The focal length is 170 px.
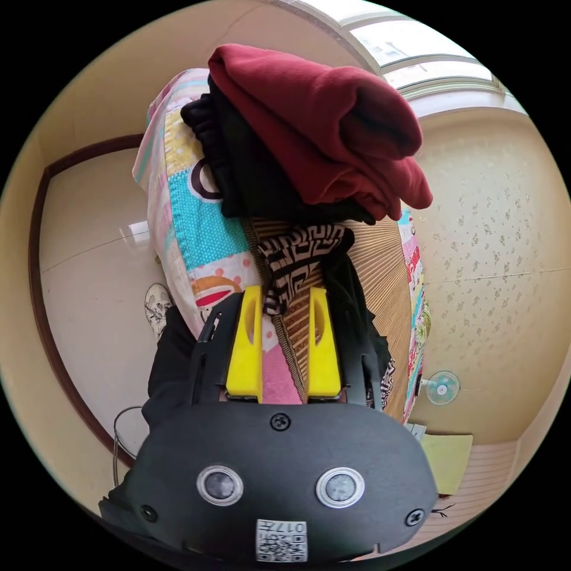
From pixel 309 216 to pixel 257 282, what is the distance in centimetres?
12.6

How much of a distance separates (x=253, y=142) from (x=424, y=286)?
203.1cm

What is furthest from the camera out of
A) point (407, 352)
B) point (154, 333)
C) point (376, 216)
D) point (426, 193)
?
point (407, 352)

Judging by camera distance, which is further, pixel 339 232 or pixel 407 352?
pixel 407 352

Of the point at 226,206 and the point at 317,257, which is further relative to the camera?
the point at 317,257

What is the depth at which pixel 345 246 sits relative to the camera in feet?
0.940

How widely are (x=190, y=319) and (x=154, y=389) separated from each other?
212mm

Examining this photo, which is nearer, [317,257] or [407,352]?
[317,257]

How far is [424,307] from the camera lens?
1429 millimetres

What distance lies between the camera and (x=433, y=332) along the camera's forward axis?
1494 millimetres

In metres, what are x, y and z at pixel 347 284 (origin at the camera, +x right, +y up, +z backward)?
(0.125, 0.016, -0.346)

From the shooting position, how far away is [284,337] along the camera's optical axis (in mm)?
266

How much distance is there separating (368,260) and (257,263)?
405 mm

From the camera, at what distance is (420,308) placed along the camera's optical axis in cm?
133.6

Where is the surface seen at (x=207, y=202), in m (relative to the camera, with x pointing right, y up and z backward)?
(-0.107, 0.119, -0.193)

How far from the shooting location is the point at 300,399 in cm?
28.2

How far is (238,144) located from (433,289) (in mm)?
2062

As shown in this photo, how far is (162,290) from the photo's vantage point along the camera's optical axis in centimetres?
68.0

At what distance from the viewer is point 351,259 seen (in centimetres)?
42.2

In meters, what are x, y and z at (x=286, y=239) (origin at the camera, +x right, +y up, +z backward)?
(-0.002, 0.076, -0.239)

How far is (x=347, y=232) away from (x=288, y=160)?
6.96 inches

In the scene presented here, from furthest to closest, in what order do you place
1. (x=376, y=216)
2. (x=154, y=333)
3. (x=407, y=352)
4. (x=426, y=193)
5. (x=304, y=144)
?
(x=407, y=352)
(x=154, y=333)
(x=376, y=216)
(x=426, y=193)
(x=304, y=144)

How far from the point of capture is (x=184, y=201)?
180 mm
